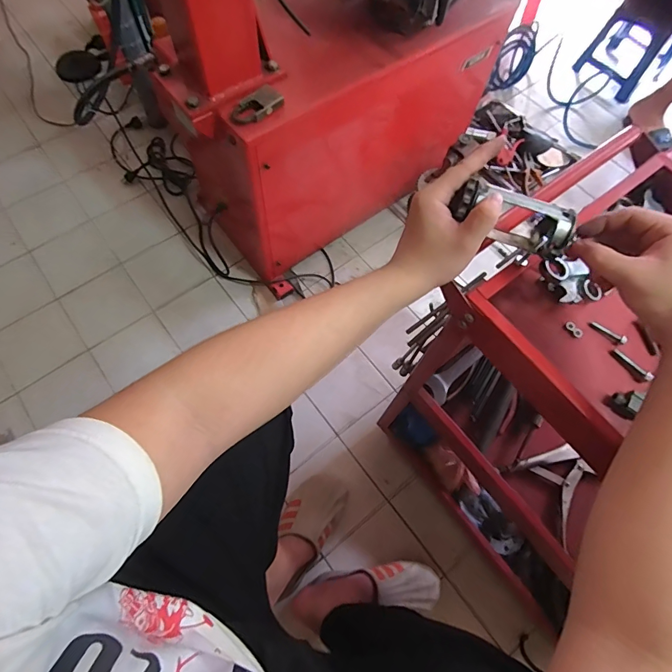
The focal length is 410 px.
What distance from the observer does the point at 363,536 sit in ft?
3.272

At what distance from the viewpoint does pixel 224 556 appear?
0.511 metres

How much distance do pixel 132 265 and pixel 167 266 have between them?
102 mm

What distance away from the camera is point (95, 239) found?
1.305 meters

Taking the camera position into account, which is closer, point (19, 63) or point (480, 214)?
point (480, 214)

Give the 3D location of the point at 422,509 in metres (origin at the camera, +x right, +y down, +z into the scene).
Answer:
(0.213, 0.431, 1.024)

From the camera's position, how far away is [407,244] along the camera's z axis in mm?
405

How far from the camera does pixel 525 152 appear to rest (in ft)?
4.689

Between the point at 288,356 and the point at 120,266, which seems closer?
the point at 288,356

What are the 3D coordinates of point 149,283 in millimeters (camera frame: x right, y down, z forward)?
(-599, -168, 1295)

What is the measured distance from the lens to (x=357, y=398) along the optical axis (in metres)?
1.115

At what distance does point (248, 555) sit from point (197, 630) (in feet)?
0.499

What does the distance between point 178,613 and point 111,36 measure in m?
1.505

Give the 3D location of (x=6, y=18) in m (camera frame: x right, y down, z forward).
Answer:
(-1.426, -1.374, 1.743)

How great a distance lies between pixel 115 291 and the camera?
1.229 m

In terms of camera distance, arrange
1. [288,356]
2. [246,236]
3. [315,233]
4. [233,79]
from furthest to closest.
[315,233]
[246,236]
[233,79]
[288,356]

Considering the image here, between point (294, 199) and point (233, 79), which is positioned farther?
point (294, 199)

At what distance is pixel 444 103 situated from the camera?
121.6 centimetres

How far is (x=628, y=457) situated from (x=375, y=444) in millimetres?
777

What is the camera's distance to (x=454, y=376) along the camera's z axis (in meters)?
0.741

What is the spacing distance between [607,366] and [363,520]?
72.5 cm

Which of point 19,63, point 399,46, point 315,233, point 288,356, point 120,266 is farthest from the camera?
point 19,63

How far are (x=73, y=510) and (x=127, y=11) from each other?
150.6 centimetres
